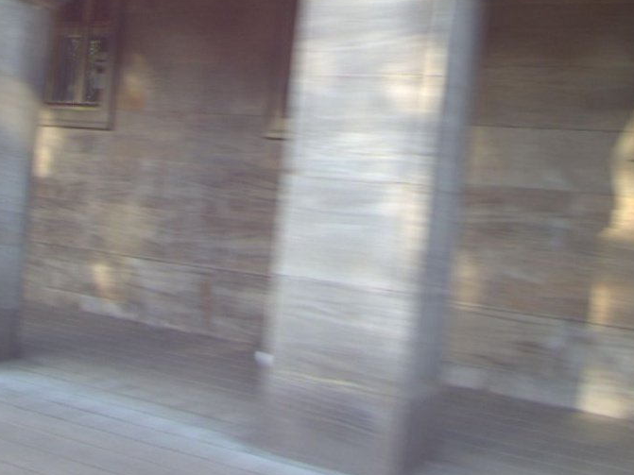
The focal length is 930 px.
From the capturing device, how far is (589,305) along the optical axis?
27.4 ft

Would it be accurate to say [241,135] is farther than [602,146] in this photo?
Yes

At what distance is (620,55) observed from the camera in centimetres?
835

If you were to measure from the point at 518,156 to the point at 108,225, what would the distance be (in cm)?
472

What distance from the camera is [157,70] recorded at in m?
10.4

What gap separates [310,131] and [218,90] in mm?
4572

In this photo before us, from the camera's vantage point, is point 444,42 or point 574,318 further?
point 574,318

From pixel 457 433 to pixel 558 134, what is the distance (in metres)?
2.96

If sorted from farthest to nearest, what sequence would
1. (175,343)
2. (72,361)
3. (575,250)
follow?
(175,343)
(575,250)
(72,361)

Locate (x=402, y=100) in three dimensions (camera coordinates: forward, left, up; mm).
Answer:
(5465, -478, 763)

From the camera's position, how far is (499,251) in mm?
8714

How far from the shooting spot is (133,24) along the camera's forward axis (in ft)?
34.9

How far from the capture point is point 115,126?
419 inches

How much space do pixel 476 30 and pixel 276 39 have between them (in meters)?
4.20

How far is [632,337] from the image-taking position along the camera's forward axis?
816 centimetres

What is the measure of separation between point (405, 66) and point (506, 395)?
4.09 metres

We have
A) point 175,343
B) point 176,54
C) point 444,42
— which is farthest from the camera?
point 176,54

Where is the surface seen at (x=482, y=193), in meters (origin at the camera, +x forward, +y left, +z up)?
(8.79, -1.51, 0.40)

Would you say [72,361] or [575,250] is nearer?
[72,361]

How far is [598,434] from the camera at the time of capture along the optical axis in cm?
755

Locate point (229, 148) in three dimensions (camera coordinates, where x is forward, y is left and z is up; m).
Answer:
(9.98, 0.96, 0.92)

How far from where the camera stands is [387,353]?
5.45 m

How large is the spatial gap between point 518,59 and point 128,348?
14.6 feet
